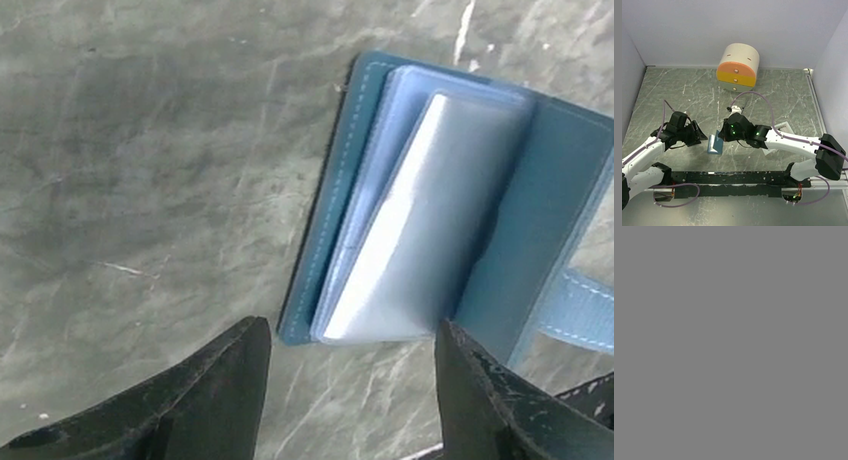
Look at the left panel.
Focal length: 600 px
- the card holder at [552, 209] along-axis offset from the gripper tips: 6 cm
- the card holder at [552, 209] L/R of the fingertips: right
